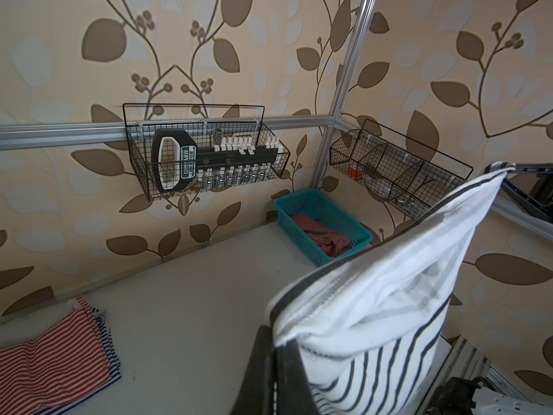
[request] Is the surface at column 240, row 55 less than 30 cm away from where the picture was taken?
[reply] Nope
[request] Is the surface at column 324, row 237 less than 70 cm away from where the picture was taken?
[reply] Nope
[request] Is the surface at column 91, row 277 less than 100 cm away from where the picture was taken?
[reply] Yep
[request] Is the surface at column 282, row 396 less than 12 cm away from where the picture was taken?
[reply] Yep
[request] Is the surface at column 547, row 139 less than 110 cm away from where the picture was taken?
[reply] Yep
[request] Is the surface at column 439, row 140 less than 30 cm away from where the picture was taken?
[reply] Nope
